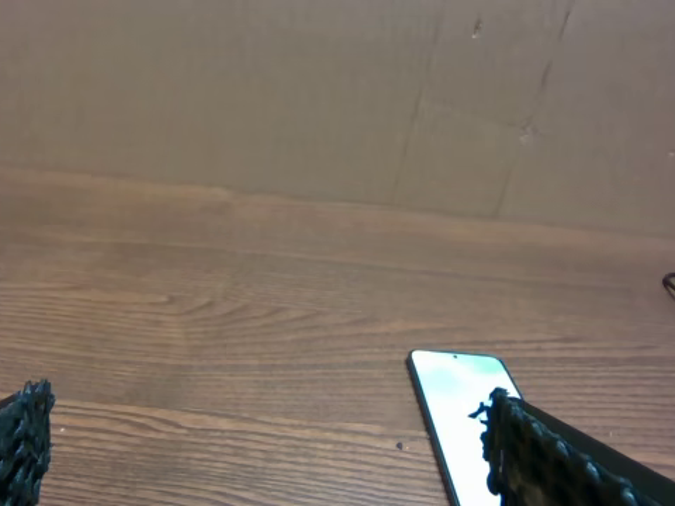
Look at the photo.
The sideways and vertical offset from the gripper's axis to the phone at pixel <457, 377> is 139 millimetres right and 162 millimetres down.
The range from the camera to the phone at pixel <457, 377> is 342 millimetres.
